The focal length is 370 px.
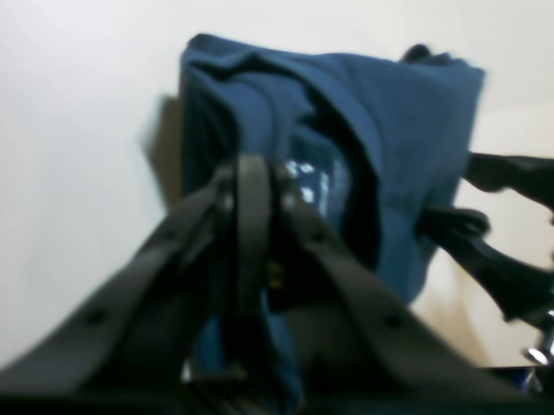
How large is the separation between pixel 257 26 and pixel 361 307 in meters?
0.193

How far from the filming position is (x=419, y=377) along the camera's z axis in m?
0.056

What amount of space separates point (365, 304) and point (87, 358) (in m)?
0.048

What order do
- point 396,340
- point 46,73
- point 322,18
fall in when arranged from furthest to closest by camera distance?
1. point 322,18
2. point 46,73
3. point 396,340

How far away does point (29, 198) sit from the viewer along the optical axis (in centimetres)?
15.3

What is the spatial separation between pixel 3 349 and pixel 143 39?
0.157 m

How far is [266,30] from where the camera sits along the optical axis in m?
0.219

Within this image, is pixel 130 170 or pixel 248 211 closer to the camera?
pixel 248 211

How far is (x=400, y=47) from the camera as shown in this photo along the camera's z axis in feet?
0.951

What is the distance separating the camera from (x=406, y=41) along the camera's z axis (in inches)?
11.51

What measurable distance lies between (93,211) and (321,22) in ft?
0.600

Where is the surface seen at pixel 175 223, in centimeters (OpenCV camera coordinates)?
(-2.5, 0.4, 9.0)

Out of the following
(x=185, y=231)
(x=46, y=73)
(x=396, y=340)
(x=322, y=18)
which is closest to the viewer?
(x=396, y=340)

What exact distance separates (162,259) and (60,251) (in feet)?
0.371

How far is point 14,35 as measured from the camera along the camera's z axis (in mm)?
144

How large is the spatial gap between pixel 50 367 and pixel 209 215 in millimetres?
51

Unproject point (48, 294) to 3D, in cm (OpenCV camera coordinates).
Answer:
(-10.4, 4.0, 16.0)

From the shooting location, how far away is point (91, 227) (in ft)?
0.554

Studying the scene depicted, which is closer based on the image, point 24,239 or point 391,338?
point 391,338

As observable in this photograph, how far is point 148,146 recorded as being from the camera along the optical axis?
183 mm

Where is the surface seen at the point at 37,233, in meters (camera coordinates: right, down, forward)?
(-0.106, 0.012, 0.156)

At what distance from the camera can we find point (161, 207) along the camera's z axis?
0.190 metres

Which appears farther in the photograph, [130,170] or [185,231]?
[130,170]
